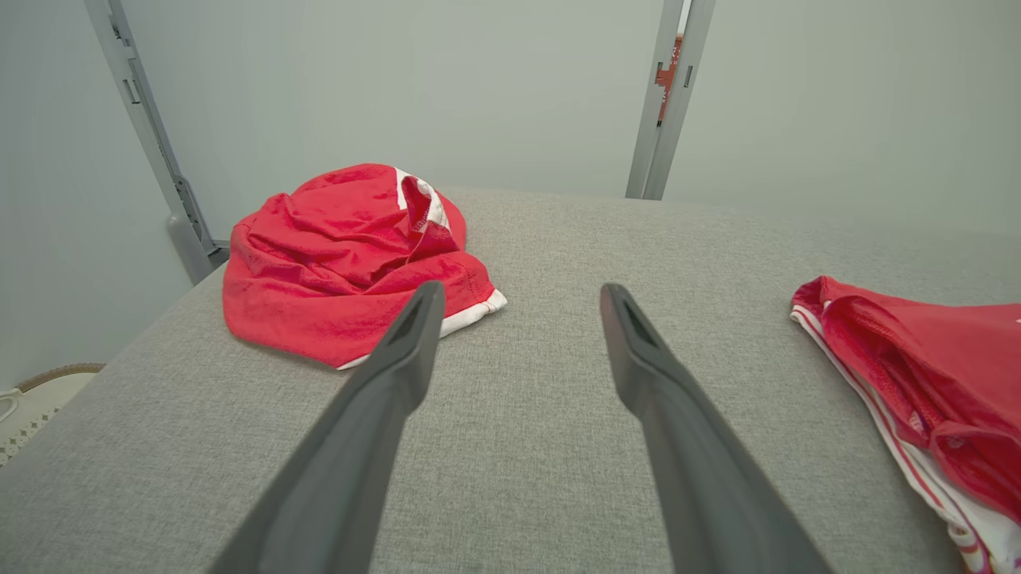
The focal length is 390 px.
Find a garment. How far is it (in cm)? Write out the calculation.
Location: (345, 241)
Endpoints: (224, 309), (465, 227)
Span in the image = √((465 − 224)² + (309 − 227)²) = 255 px
True span ≈ 19.8 cm
Distance = focal length × true span / span in the image = 390 × 19.8 / 255 = 30.3 cm
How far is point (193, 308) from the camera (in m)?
0.298
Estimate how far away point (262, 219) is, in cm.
31.5
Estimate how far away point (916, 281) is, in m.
0.339
